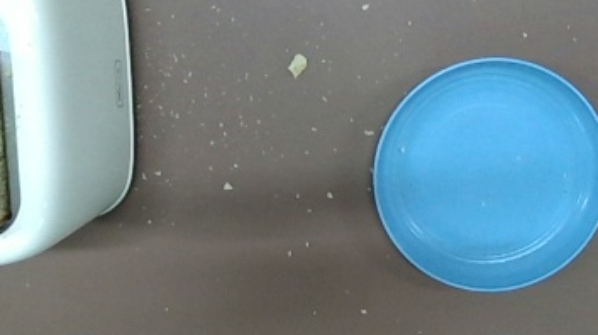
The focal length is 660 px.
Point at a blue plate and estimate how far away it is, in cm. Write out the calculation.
Location: (492, 163)
Edges: (492, 58), (492, 290)
Span in the image = 290 − 58 = 232 px
Real span ≈ 19.8 cm
Depth = focal length × real span ÷ span in the image = 660 × 19.8 ÷ 232 = 56.3 cm
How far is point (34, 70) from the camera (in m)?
0.407
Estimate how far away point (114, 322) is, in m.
0.587
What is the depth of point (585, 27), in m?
0.557
